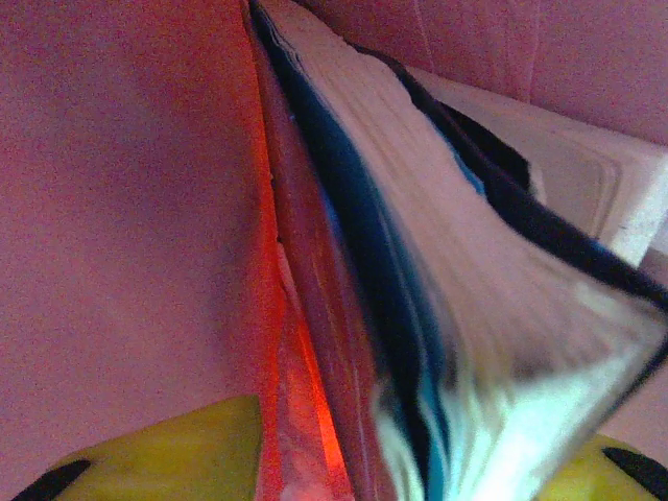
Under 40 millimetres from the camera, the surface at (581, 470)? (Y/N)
N
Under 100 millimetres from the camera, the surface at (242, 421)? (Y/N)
Y
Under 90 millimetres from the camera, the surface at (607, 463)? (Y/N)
Y
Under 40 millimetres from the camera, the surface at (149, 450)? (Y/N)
N
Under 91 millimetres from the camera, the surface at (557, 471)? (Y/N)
Y
